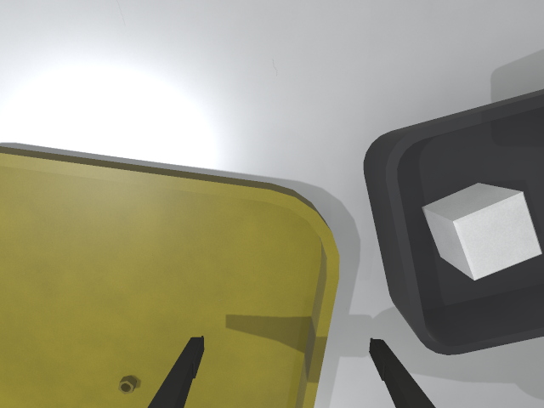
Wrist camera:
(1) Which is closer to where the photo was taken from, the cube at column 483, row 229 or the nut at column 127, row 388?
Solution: the cube
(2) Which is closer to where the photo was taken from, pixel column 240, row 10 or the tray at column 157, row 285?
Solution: pixel column 240, row 10
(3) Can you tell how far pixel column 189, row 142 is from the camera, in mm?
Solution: 169 mm
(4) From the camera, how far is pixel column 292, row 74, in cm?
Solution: 16.0 cm
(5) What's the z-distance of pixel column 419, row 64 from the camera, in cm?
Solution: 15.8 cm
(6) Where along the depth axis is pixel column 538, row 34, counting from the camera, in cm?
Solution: 15.3 cm
